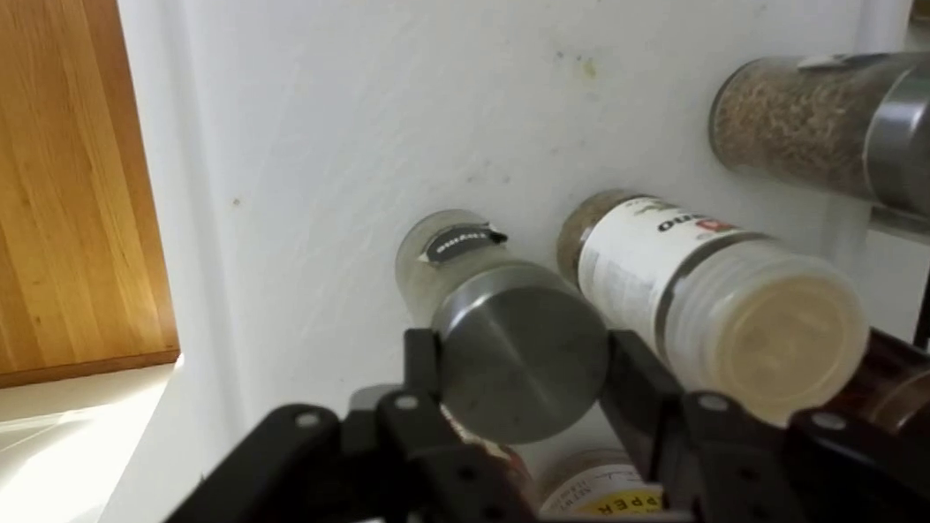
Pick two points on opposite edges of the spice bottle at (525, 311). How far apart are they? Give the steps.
Physical span ≈ 3.5 cm
Edges: (441, 344), (578, 292)
Apparent span = √((578 − 441)² + (344 − 292)²) = 147 px
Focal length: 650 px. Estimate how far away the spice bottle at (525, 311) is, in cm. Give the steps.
Depth = focal length × physical span / apparent span = 650 × 3.5 / 147 = 15.5 cm
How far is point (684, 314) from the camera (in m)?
0.168
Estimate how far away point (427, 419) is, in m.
0.119
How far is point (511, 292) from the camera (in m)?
0.155
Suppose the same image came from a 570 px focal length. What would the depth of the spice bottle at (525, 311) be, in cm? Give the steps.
Depth = focal length × physical span / apparent span = 570 × 3.5 / 147 = 13.6 cm
